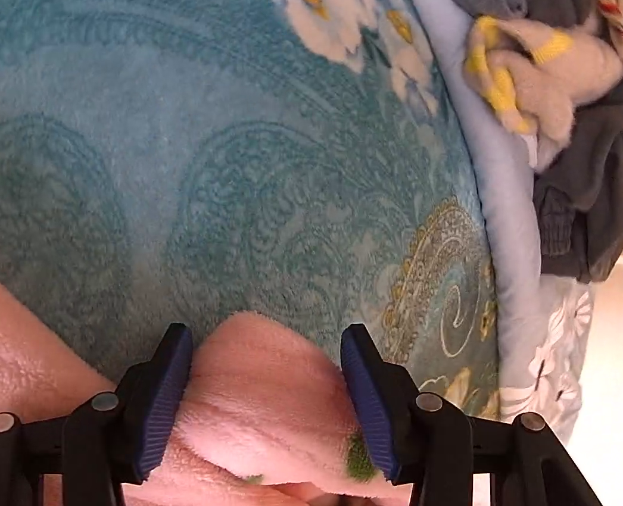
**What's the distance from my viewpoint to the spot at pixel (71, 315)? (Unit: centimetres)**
9.8 cm.

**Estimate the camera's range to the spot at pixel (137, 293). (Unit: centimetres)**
11.4 cm.

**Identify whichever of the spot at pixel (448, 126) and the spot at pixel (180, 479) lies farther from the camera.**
The spot at pixel (448, 126).

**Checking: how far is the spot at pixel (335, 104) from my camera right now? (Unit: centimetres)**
17.5 cm.

